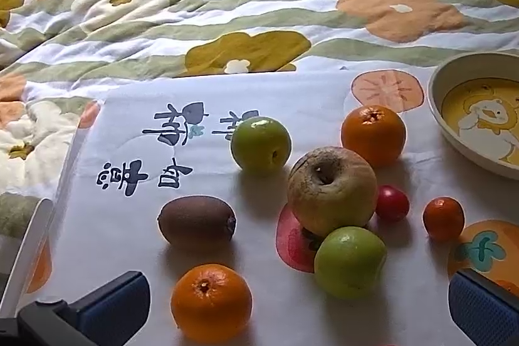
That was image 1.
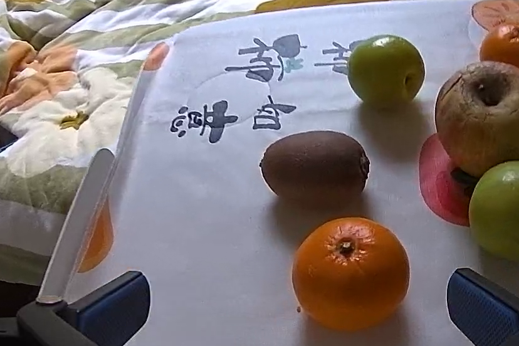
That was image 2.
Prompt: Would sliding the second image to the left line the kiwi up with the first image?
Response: yes

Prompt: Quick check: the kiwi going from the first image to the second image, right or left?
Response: right

